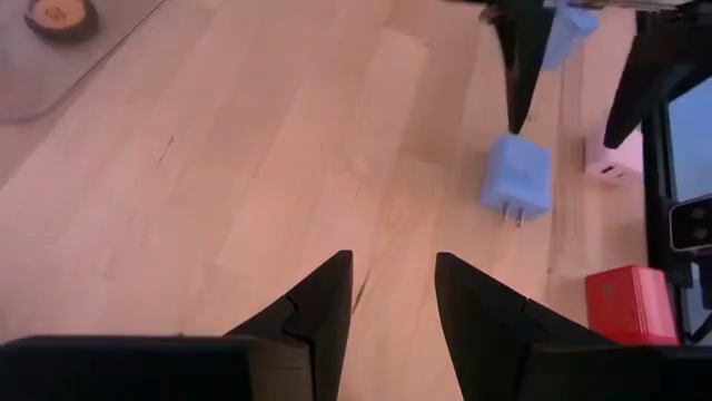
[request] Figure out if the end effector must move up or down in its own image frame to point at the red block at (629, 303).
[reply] Down.
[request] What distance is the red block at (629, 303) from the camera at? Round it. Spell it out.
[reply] Nine inches.
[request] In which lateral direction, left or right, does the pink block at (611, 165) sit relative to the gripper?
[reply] Right.
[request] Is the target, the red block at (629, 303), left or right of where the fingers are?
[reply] Right.
